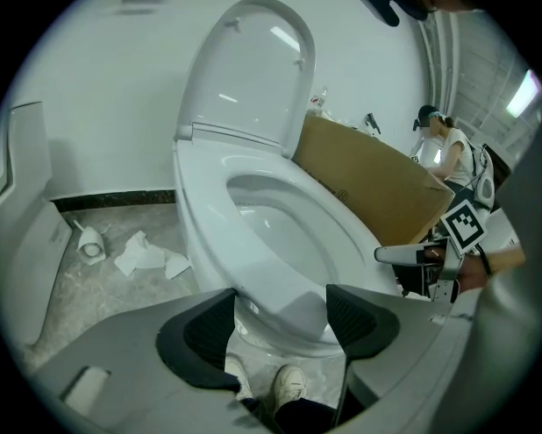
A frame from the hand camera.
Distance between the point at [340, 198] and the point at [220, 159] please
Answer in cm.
Approximately 34 centimeters.

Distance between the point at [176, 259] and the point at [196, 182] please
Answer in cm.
Approximately 46 centimeters.

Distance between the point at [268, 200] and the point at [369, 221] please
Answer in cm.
Approximately 30 centimeters.

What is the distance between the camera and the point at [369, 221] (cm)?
It's about 30 centimeters away.

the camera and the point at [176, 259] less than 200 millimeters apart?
No.

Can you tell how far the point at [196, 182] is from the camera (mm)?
Looks like 164 millimeters.

